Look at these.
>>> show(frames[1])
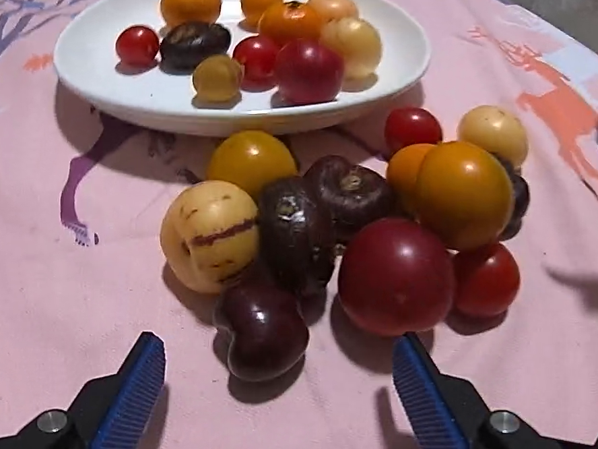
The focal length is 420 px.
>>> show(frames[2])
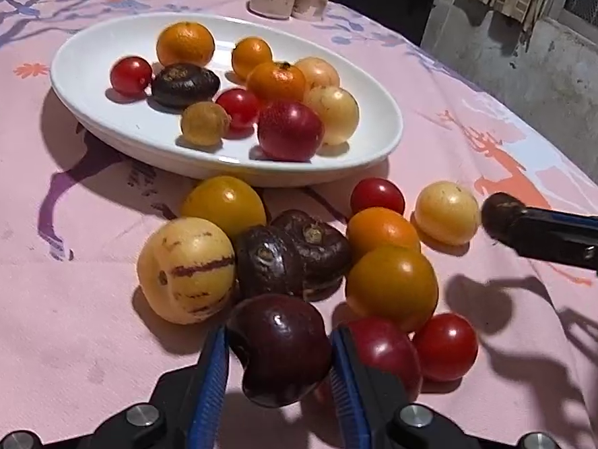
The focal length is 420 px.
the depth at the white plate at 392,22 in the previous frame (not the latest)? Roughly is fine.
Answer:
The camera is 28 centimetres from the white plate at 392,22 in the previous frame (not the latest).
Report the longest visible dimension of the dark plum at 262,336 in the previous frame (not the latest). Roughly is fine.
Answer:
I'd put the dark plum at 262,336 in the previous frame (not the latest) at 3 centimetres.
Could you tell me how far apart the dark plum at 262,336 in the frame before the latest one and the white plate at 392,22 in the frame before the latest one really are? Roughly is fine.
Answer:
Estimated: 27 centimetres.
